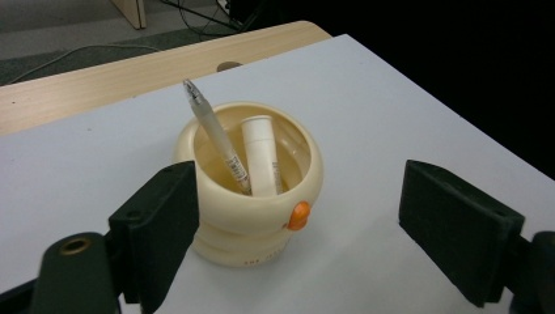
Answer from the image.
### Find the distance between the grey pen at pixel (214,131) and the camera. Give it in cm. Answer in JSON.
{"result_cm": 18.8}

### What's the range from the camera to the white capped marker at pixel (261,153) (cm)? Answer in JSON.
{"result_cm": 20.6}

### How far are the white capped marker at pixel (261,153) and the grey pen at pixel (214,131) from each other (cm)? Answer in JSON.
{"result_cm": 3.8}

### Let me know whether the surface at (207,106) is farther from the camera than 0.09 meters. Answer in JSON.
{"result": true}

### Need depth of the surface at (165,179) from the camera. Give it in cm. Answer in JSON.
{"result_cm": 8.4}

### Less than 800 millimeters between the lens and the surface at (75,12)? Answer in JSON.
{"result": false}

